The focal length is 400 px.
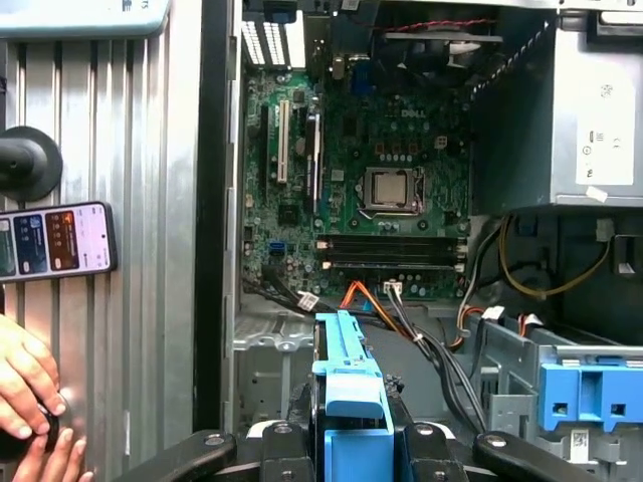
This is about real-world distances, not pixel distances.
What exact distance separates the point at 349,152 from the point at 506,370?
26.2cm

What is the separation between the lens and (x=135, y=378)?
44.9cm

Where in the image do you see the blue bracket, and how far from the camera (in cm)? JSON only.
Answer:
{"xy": [347, 386], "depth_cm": 12.0}

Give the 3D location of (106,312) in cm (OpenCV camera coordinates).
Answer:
(-24.3, 7.6, 44.6)

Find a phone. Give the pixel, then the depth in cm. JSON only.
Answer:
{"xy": [55, 238], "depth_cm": 43.1}

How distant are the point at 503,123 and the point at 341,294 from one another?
9.21 inches

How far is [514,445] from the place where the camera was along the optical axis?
0.102m

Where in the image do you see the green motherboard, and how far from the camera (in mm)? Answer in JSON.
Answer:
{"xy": [372, 190], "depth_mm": 428}

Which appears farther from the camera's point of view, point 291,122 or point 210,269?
point 291,122

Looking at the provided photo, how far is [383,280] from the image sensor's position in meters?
0.426

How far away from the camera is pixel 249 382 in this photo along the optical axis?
0.445 meters

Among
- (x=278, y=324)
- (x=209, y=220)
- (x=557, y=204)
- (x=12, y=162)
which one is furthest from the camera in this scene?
(x=12, y=162)

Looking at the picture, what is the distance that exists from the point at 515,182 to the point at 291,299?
226 millimetres

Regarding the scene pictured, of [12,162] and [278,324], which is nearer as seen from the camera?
[278,324]

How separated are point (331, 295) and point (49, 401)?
32.4 cm

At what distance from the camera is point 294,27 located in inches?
13.39

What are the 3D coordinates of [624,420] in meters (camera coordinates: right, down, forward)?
(0.217, 0.125, 0.282)

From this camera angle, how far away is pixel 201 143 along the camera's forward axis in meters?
0.272

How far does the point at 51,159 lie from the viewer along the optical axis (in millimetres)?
438

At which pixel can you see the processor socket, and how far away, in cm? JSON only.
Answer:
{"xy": [395, 188], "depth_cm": 42.8}

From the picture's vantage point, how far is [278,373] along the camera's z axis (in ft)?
1.465
